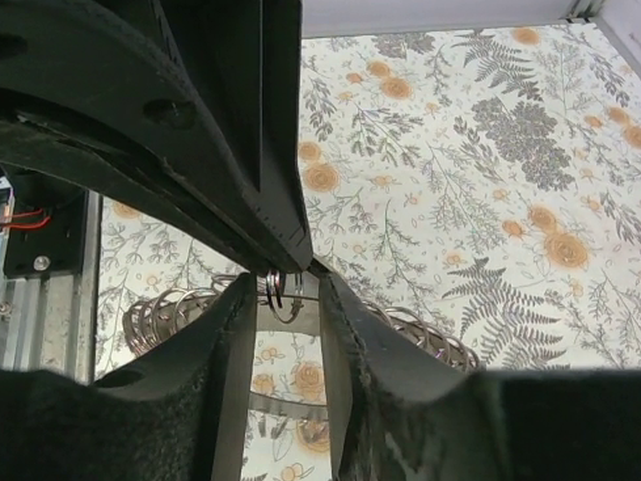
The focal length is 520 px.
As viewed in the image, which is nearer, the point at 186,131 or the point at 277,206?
the point at 186,131

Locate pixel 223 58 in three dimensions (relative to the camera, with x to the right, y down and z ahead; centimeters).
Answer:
(-2.2, -4.2, 11.4)

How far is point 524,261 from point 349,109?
0.873 ft

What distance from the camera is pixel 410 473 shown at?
51 mm

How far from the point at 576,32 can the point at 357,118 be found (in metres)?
0.390

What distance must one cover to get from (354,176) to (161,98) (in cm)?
49.5

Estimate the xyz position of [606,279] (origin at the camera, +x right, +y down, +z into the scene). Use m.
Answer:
(0.284, 0.039, 0.527)

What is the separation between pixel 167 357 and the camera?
0.086 meters

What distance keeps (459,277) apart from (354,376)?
1.476 ft

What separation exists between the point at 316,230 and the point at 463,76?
0.318 m

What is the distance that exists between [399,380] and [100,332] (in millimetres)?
428

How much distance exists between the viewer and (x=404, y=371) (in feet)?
0.264

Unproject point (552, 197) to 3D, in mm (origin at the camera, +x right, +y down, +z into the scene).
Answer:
(256, -48, 578)

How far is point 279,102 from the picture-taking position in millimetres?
138

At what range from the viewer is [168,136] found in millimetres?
91

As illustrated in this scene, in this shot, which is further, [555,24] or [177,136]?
[555,24]

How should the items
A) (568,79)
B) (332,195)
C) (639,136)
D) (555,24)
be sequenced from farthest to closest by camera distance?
(555,24) > (568,79) > (639,136) > (332,195)

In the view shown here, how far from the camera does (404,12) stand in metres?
0.769

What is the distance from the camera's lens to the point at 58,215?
1.622ft

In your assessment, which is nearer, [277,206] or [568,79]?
[277,206]

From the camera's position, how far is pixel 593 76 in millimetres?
700

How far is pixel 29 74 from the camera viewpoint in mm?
64

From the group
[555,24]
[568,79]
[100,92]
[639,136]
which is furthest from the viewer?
[555,24]
